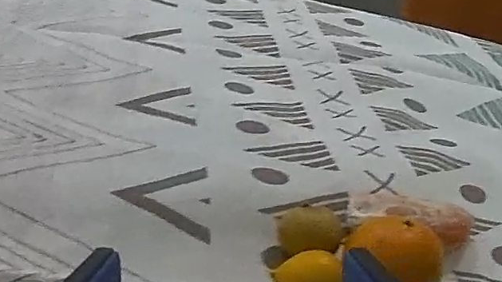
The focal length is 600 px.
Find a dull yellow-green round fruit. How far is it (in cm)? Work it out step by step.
Position in the image: (304, 228)
Endpoints: (276, 232), (342, 227)
Span in pixels = sqrt((342 - 276)^2 + (232 - 227)^2) = 66 px
Actual span ≈ 2.8 cm
Depth = focal length * actual span / span in pixels = 600 * 2.8 / 66 = 25.5 cm
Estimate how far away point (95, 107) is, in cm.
31.0
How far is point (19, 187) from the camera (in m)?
0.242
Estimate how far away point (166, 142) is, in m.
0.292
